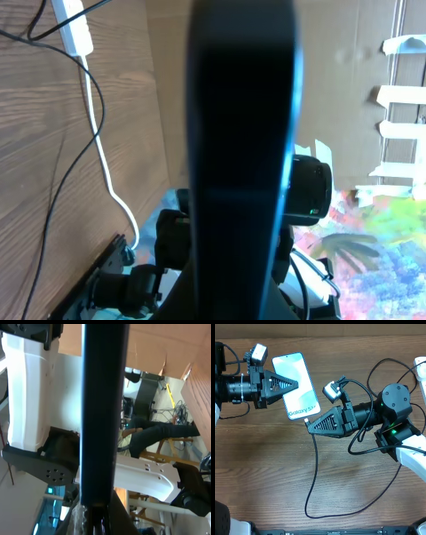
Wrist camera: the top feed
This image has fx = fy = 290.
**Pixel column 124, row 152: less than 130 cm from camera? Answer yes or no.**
Yes

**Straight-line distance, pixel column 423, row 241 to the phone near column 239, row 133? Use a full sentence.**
From pixel column 423, row 241 to the phone near column 239, row 133 it is 130.4 cm.

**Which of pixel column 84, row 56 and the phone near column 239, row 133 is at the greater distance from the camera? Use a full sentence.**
As for pixel column 84, row 56 and the phone near column 239, row 133, the farther away is pixel column 84, row 56.

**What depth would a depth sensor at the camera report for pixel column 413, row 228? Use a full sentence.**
The image puts pixel column 413, row 228 at a depth of 103.2 cm.

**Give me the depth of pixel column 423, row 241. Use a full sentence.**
Looking through the camera, pixel column 423, row 241 is about 104.5 cm away.

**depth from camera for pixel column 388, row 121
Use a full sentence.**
Seen from the camera, pixel column 388, row 121 lies at a depth of 91.2 cm.

